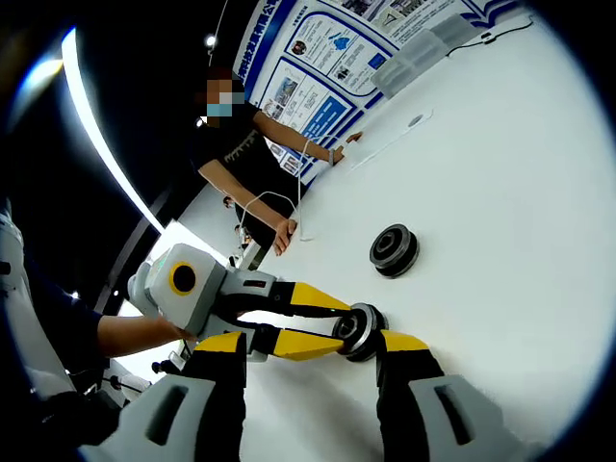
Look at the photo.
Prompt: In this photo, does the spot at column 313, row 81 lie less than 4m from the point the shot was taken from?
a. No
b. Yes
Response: b

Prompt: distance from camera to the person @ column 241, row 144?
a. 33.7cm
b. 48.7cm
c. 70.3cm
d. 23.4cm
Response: c

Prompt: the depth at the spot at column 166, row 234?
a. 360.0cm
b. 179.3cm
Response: a

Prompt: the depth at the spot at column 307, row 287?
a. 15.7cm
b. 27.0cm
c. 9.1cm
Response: a

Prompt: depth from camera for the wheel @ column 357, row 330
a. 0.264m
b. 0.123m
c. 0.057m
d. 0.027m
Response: b

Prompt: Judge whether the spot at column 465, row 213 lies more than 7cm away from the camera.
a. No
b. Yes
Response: b

